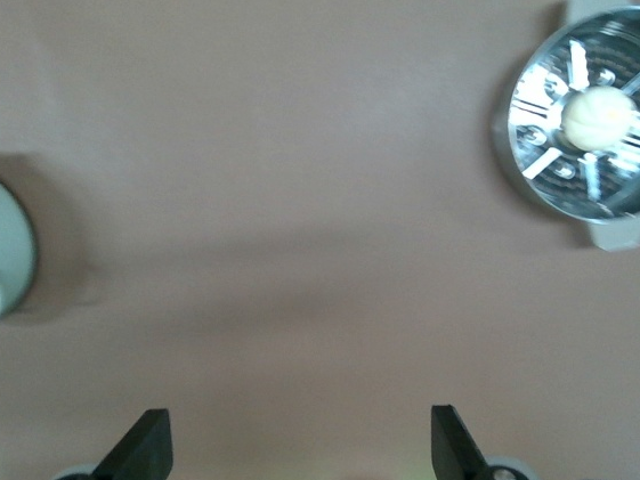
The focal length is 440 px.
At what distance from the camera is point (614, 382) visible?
629 millimetres

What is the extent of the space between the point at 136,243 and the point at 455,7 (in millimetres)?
541

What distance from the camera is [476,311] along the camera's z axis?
2.060 ft

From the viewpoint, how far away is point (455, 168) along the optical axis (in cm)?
59.2

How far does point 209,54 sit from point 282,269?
1.009 ft

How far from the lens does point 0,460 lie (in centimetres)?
75.0

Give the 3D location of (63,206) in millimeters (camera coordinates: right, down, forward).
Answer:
(-375, -48, 653)

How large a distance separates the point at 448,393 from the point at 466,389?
0.03m

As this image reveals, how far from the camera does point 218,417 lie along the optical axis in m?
0.70

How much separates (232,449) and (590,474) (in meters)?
0.57

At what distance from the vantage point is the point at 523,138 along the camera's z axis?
57.5 cm

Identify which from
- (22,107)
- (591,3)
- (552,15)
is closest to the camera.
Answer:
(591,3)

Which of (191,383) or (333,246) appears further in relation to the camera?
(191,383)

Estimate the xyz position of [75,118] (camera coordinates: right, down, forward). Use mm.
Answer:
(-340, -170, 626)

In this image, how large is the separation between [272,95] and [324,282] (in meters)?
0.27

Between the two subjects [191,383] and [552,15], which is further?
[191,383]

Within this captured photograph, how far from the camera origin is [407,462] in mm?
684

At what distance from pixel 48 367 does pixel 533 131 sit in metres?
0.80

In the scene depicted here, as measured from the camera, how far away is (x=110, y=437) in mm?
722

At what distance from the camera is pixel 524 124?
572 mm

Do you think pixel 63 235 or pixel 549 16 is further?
pixel 63 235

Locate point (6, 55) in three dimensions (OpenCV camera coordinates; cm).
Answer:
(-42.8, -25.2, 61.8)

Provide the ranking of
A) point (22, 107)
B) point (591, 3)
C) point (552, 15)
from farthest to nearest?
1. point (22, 107)
2. point (552, 15)
3. point (591, 3)
